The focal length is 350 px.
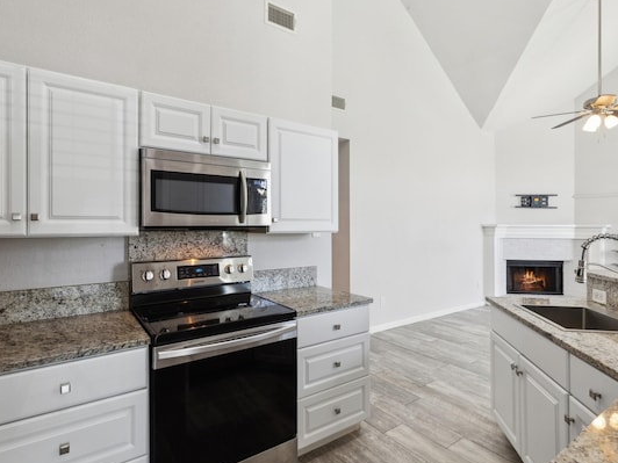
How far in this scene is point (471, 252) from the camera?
19.4 feet

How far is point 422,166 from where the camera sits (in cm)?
507

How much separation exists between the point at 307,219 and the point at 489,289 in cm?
481

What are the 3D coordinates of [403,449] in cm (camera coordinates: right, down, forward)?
(59, 137, 227)

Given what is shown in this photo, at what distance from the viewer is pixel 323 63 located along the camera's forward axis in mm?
2906

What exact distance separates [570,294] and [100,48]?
7191mm

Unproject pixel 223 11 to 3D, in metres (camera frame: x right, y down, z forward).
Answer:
(-0.59, -1.52, 2.38)

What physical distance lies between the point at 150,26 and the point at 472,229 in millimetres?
5408

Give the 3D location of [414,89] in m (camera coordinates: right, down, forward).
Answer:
(1.45, -1.97, 4.93)

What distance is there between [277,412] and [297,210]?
1260 mm

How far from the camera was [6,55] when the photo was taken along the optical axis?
5.57 feet

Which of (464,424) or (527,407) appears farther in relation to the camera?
(464,424)

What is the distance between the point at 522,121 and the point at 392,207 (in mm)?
3276

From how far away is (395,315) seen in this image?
15.8 ft

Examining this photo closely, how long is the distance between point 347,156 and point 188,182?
101 inches

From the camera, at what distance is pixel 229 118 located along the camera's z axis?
2.14 m

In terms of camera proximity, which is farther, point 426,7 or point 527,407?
point 426,7

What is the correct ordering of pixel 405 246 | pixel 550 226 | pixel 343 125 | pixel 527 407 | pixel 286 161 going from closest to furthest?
pixel 527 407 → pixel 286 161 → pixel 343 125 → pixel 405 246 → pixel 550 226

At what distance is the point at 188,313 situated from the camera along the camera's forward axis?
1.95m

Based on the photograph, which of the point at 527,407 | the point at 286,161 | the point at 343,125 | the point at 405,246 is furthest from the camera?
the point at 405,246

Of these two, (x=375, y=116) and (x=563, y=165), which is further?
(x=563, y=165)

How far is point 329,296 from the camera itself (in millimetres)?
2449

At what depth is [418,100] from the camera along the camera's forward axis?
5.00 m
